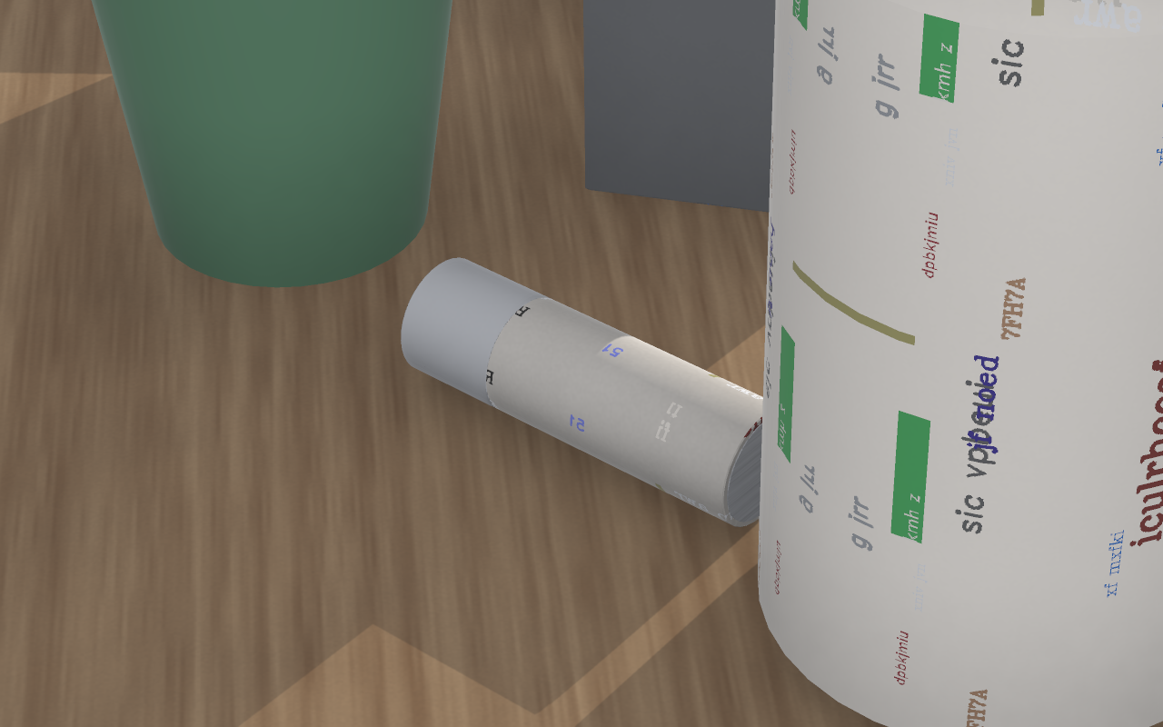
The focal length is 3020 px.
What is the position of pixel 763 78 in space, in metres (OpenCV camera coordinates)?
(0.033, -0.052, 0.552)

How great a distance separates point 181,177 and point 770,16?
110mm

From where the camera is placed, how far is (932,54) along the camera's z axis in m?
0.38

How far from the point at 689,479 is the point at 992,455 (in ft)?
0.28

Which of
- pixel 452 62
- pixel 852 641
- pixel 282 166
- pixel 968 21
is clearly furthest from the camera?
pixel 452 62

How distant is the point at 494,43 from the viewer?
24.49 inches

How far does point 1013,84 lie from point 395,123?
18.2 cm

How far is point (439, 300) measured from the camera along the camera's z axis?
514 mm

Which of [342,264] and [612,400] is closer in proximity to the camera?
[612,400]

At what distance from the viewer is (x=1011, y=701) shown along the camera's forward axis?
1.432 ft

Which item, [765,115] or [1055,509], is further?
[765,115]

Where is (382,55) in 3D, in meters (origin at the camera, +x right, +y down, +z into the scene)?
(-0.035, -0.053, 0.524)

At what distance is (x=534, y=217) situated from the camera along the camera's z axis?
0.57 metres

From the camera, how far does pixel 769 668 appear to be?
1.531ft

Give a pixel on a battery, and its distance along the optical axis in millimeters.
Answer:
(590, 386), 496 millimeters

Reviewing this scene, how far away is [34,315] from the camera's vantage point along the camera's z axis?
0.55 metres

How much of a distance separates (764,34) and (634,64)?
1.02 inches

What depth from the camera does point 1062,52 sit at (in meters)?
0.37
